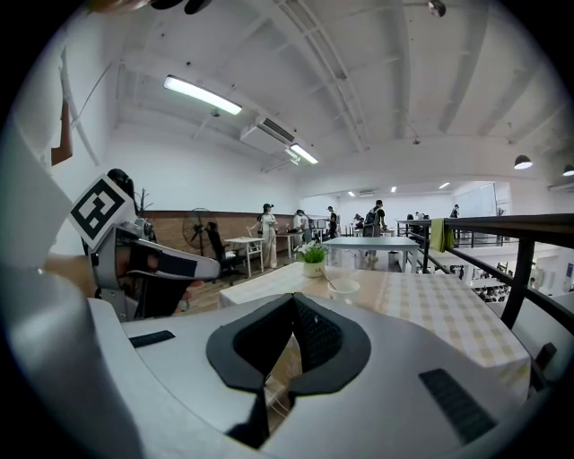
Which of the spot at pixel (403, 304) or the spot at pixel (181, 220) is the shorter distance from the camera?
Between the spot at pixel (403, 304) and the spot at pixel (181, 220), the one closer to the camera is the spot at pixel (403, 304).
i need the depth for the spot at pixel (225, 192)
The spot at pixel (225, 192) is at a depth of 9.6 ft.
Which is closer to the camera if you compare the spot at pixel (308, 198) and the spot at pixel (308, 109)?
Depth-wise, of the spot at pixel (308, 198) and the spot at pixel (308, 109), the nearer is the spot at pixel (308, 109).
From where this photo was taken, how far away is the spot at pixel (184, 243)?
The camera sees the spot at pixel (184, 243) at a depth of 7.5 ft.
If you measured straight from the spot at pixel (184, 243) to the spot at pixel (308, 109) with a ruler, what would you get?
The direct distance between the spot at pixel (184, 243) and the spot at pixel (308, 109) works out to 11.9 ft.
